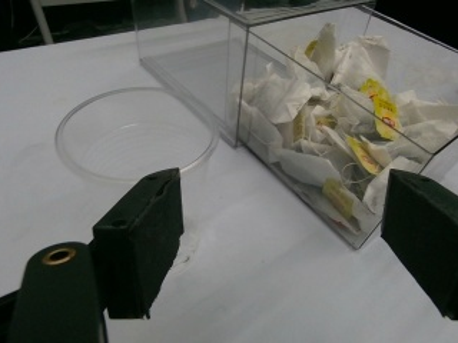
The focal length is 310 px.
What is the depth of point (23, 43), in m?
1.61
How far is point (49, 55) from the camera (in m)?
0.36
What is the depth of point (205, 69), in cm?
26.7
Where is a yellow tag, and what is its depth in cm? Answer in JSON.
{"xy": [334, 190], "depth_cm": 21.6}
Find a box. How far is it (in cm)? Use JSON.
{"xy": [334, 90], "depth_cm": 20.0}
